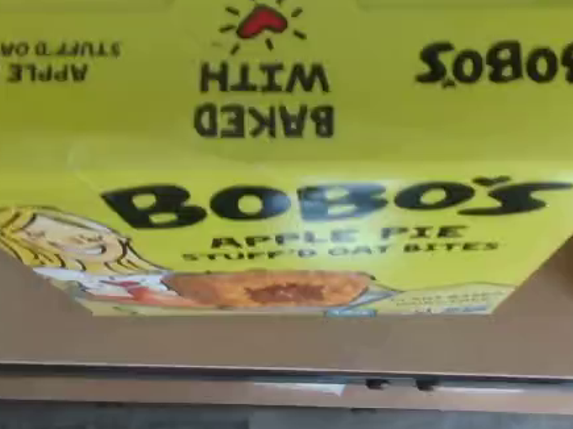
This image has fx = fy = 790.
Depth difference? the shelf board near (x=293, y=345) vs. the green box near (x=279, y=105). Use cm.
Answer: 13.7
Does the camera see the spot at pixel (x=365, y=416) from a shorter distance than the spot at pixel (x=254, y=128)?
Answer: No
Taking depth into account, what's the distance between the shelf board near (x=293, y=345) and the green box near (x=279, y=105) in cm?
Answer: 15.5
